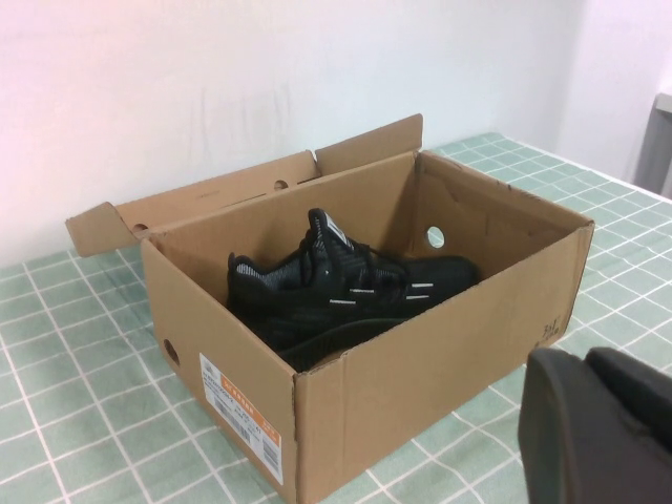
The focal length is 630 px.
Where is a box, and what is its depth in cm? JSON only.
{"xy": [420, 358], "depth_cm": 44.7}
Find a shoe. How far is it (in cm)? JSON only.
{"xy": [336, 289], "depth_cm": 53.6}
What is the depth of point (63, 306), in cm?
64.2
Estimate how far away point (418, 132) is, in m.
0.678
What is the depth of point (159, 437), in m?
0.494
